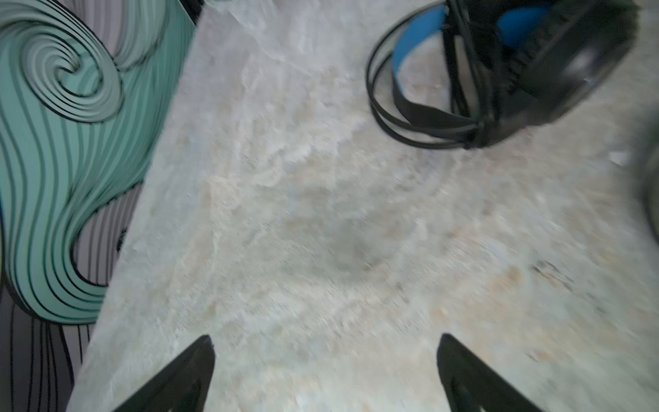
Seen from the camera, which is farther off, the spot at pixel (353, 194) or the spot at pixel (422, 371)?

the spot at pixel (353, 194)

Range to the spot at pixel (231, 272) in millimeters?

about 262 mm

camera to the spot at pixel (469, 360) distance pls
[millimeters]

about 72 mm

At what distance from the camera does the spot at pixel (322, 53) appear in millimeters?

about 343 mm

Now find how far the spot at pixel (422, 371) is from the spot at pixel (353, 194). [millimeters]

about 172 mm

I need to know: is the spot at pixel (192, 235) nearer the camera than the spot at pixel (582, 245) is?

no

